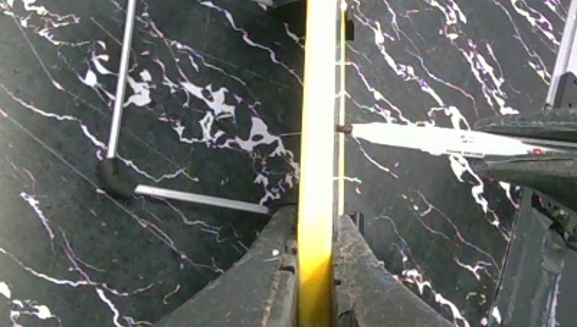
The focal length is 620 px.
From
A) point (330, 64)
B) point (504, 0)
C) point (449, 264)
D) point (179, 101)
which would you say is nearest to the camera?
point (330, 64)

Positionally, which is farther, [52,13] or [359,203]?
[359,203]

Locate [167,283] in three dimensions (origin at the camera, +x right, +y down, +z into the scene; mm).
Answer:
(-66, 66, 348)

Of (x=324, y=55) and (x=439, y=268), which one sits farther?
(x=439, y=268)

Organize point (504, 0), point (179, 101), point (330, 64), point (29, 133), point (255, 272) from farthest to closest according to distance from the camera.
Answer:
point (504, 0) > point (179, 101) > point (29, 133) > point (330, 64) > point (255, 272)

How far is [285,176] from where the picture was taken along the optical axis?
1.371 ft

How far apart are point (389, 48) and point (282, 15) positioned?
10.7 centimetres

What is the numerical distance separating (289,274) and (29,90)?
278 millimetres

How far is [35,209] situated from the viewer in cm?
32.1

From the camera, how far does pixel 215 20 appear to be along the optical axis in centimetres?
42.2

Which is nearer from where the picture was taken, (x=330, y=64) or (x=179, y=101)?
(x=330, y=64)

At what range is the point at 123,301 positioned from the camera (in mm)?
332

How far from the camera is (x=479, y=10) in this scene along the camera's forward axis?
0.621 meters

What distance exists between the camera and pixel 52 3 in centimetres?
35.9

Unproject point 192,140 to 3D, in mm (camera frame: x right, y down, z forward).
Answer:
(-58, -14, 384)

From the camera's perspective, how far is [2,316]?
29.9cm

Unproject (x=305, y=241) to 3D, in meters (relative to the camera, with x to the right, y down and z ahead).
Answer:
(0.003, 0.015, 0.118)

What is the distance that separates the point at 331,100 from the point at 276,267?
39mm

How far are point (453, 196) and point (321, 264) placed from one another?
16.29 inches

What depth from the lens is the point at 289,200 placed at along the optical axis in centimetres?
41.3

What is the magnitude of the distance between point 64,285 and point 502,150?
22.1 centimetres

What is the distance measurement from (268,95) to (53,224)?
0.168m

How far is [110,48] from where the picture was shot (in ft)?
1.219
